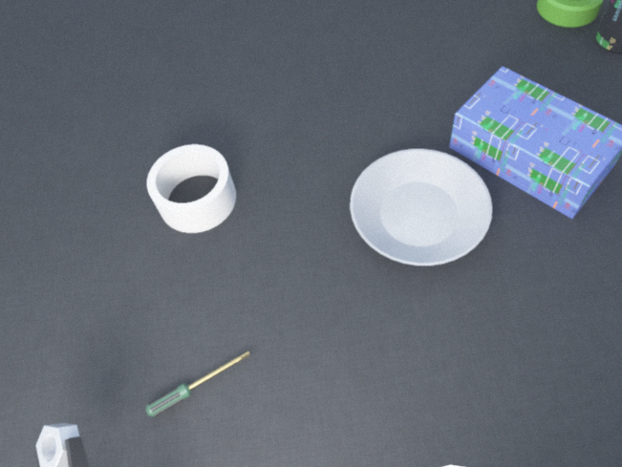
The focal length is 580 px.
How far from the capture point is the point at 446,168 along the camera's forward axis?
0.690 m

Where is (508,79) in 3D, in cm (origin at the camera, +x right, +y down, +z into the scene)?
(23.8, -18.5, 69.1)

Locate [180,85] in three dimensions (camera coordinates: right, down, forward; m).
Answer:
(-0.187, -0.211, 0.824)

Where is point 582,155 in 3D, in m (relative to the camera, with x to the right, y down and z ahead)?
(0.295, -0.085, 0.625)

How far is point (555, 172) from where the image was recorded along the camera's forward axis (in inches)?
24.57

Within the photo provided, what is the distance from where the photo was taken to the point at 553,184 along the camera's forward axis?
640 mm

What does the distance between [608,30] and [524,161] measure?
0.274 m

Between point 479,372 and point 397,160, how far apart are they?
263 millimetres

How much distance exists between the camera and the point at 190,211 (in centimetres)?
65.5

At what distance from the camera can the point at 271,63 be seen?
0.831m

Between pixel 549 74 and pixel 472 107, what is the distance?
18.1cm

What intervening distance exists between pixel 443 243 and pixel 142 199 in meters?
0.371

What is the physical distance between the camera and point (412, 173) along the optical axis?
69.9cm

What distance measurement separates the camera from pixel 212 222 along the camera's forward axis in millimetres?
685

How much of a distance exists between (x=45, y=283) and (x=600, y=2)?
0.812 meters

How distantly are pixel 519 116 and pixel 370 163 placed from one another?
0.182 m

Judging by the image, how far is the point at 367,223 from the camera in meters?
0.661

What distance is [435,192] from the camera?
688mm
